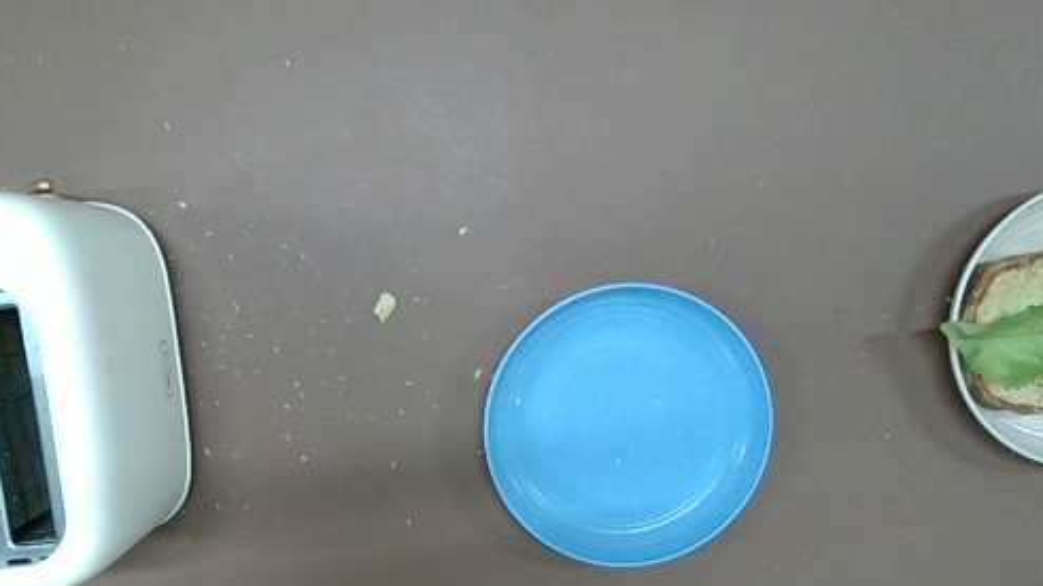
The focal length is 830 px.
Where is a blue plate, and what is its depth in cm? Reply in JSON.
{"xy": [629, 410], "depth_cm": 58.0}
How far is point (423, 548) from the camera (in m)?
0.60
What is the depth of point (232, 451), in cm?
59.6
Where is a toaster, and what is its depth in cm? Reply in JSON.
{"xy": [45, 287], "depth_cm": 42.3}
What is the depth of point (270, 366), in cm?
58.7
